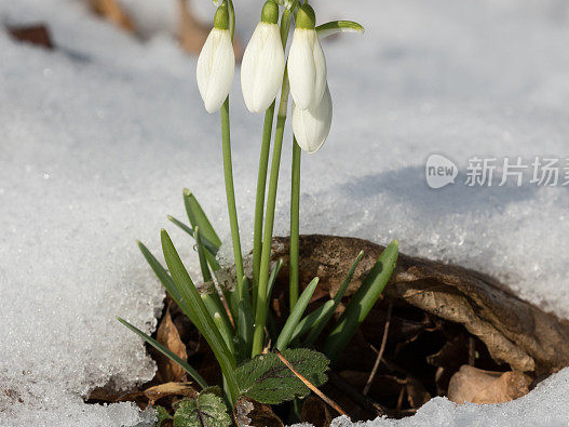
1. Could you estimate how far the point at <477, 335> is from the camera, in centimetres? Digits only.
29.8
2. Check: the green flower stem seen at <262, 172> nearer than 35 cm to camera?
yep
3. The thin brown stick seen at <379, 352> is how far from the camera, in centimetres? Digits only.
30.1
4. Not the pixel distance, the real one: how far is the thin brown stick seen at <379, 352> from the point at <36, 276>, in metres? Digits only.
0.088
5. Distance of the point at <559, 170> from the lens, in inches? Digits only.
14.4
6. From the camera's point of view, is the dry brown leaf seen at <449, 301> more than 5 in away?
yep
